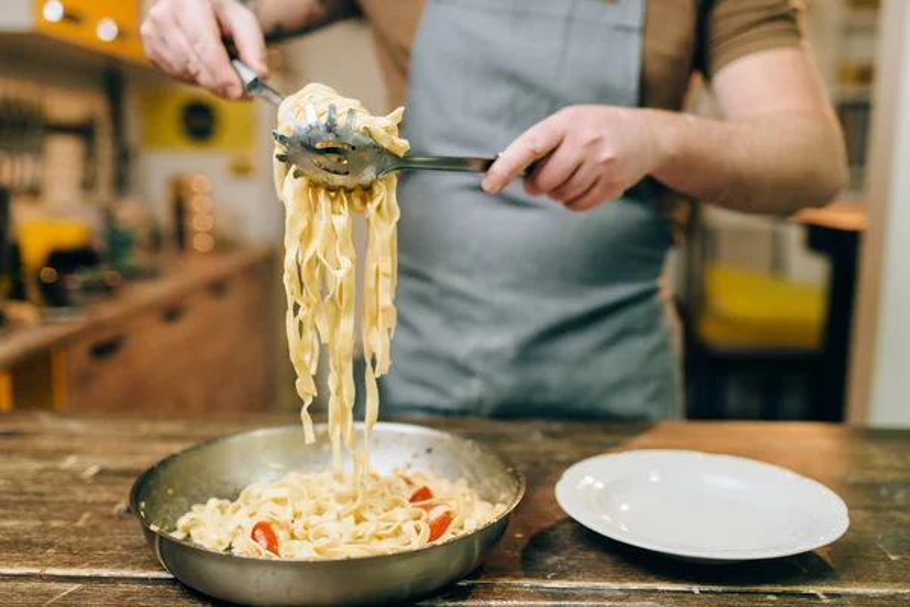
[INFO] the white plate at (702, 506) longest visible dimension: 240 mm
